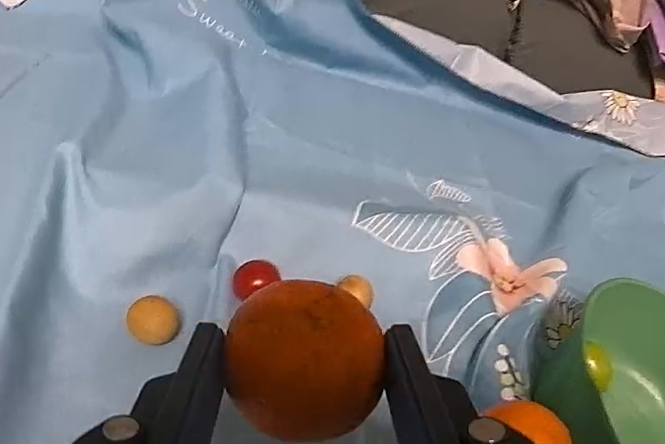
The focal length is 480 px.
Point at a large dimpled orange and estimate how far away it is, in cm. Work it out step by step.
Pixel: (301, 342)
Edge pixels: (226, 360), (382, 360)
Size in the image = 382 - 226 = 156 px
Real size: about 3.6 cm
Depth = focal length * real size / size in the image = 480 * 3.6 / 156 = 11.1 cm
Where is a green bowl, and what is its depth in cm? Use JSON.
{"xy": [643, 378], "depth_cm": 30.7}
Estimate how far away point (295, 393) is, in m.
0.10
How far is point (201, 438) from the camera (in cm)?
8.4
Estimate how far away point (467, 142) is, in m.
0.50
